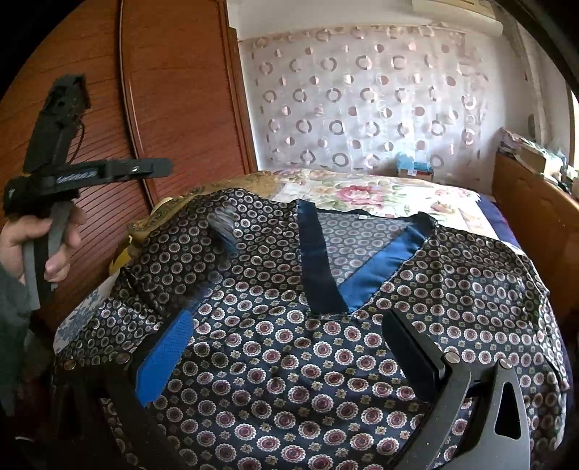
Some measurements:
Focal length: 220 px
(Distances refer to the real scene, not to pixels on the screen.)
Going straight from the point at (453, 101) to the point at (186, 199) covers 203 centimetres.
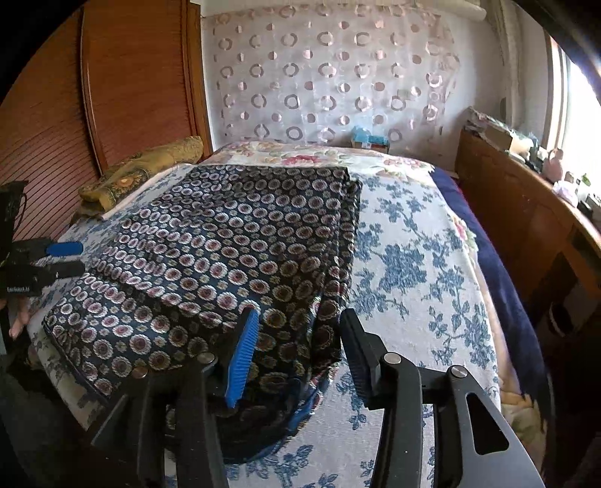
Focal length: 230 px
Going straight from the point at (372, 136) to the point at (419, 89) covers 62 centimetres.
